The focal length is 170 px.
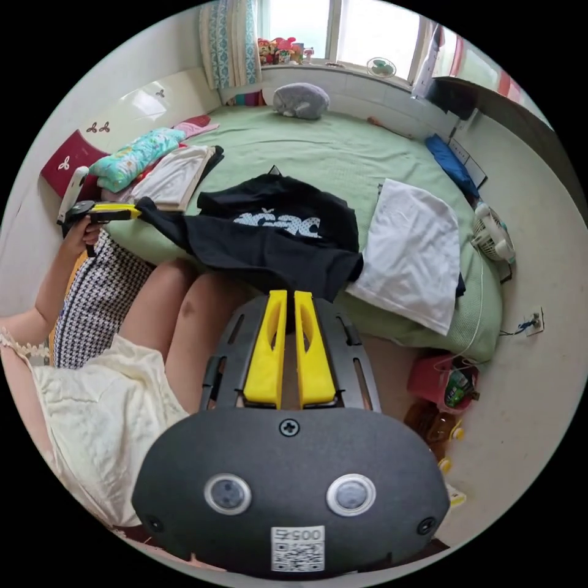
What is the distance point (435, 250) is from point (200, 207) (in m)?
0.688

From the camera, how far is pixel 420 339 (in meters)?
0.397

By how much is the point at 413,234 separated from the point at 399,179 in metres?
0.430

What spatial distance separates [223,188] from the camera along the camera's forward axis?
506 mm

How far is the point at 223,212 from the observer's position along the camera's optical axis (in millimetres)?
459

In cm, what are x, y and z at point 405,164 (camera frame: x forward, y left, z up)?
(59.9, -56.9, 68.2)

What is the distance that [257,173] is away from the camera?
522 mm

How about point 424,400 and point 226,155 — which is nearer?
point 226,155

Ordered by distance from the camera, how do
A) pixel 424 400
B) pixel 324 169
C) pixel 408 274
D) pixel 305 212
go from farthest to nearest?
pixel 424 400
pixel 324 169
pixel 305 212
pixel 408 274

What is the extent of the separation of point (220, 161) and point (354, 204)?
1.975 ft

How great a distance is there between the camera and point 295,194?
17.51 inches

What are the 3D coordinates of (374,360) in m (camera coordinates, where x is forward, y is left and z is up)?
(0.795, -0.416, -0.322)

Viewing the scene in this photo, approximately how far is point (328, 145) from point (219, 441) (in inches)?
39.85

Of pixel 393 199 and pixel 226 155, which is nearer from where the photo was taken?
pixel 393 199

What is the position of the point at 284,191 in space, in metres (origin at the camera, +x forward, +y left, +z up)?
(0.445, 0.029, 0.314)

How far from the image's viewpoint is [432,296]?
0.322 m

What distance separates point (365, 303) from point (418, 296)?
12.8 centimetres

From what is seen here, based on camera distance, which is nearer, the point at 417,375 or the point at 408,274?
the point at 408,274

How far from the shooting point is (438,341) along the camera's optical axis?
0.389m

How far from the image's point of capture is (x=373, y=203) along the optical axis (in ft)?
1.535

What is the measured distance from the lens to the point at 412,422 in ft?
2.051

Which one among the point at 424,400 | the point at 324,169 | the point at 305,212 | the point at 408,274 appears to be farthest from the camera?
the point at 424,400

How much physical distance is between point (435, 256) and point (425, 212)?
0.131 metres
